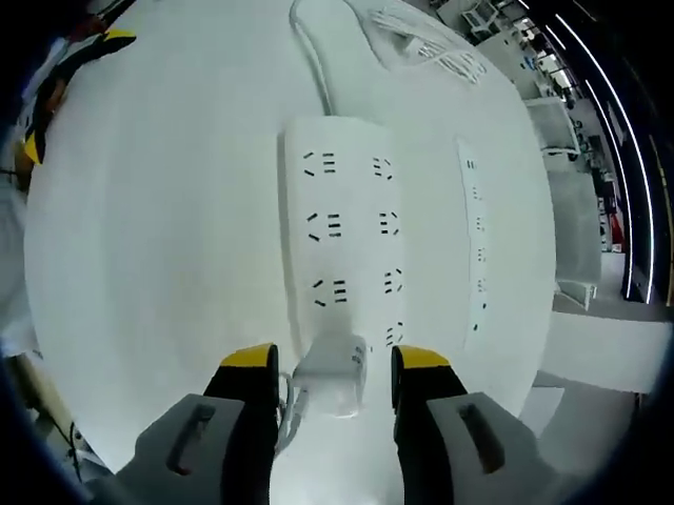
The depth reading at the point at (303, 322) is 6 inches.
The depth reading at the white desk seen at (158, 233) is 5 inches.
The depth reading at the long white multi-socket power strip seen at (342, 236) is 6 inches.
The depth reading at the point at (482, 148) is 11 inches.
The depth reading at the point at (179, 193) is 5 inches.
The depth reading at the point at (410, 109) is 9 inches.
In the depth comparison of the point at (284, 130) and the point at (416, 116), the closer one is the point at (284, 130).
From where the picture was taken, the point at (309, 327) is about 6 inches away.
